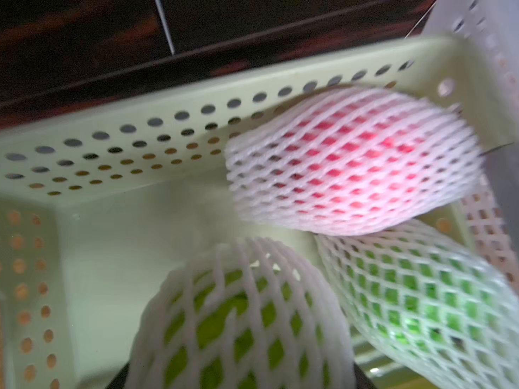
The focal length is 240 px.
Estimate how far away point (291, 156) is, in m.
0.120
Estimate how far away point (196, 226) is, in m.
0.183
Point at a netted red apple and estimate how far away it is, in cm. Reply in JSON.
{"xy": [350, 161], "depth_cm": 11.4}
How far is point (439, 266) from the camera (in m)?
0.118
